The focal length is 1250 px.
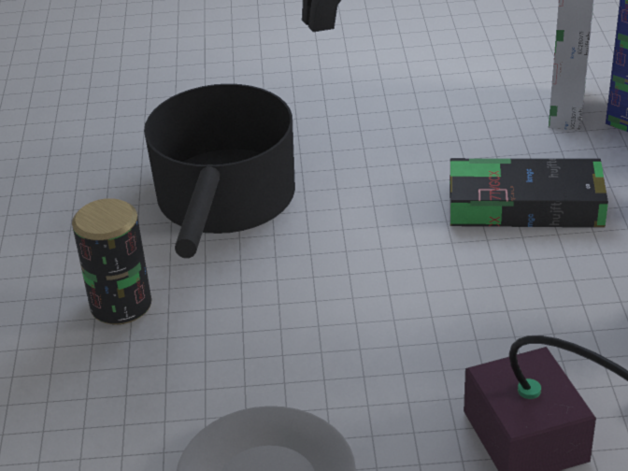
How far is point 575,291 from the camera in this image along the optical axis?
4.310 feet

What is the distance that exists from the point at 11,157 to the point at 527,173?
63.5cm

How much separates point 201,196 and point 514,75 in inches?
21.57

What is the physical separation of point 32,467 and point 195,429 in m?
0.156

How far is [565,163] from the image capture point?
4.686 feet

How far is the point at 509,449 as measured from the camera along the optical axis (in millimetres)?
1084

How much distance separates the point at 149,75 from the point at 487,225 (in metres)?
0.550

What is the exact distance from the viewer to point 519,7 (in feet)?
5.878

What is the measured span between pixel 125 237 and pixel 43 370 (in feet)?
0.526

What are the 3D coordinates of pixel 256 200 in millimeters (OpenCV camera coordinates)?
(-64, -39, 1401)

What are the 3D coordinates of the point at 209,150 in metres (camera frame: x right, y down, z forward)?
(-0.128, -0.104, 1.539)

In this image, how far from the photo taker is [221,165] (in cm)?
135.7

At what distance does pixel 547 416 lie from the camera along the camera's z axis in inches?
43.17

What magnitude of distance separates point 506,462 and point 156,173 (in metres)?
0.537

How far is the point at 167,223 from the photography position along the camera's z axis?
143.7 centimetres

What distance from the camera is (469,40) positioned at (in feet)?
5.660

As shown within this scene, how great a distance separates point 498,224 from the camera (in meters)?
1.401

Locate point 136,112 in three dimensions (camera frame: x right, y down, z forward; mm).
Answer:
(-231, -160, 1625)
